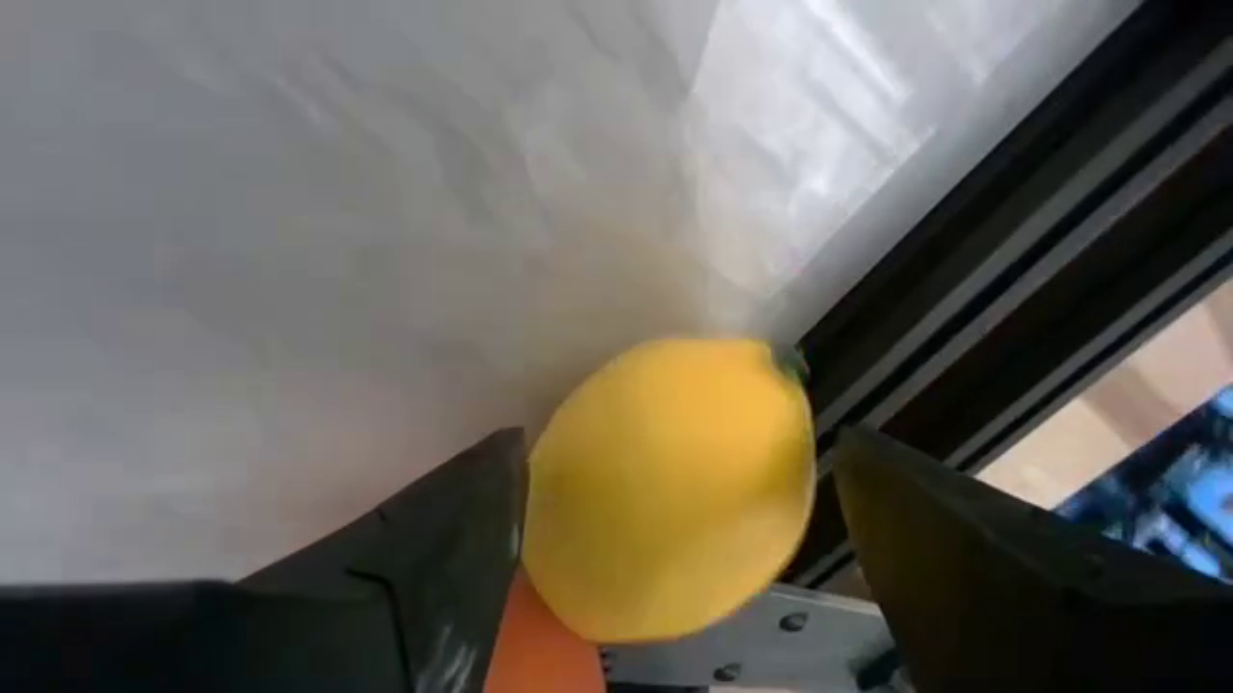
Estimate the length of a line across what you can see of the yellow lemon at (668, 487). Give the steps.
Actual span ≈ 5.5 cm
Edges: (668, 339), (668, 638)
Apparent span = 638 - 339 = 299 px
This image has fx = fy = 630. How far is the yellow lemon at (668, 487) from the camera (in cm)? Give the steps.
Depth = focal length × actual span / apparent span = 630 × 5.5 / 299 = 11.6 cm
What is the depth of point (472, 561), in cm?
7.8
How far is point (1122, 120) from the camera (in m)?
0.11
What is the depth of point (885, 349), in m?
0.14
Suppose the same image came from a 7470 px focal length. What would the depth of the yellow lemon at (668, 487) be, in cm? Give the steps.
Depth = focal length × actual span / apparent span = 7470 × 5.5 / 299 = 137.4 cm
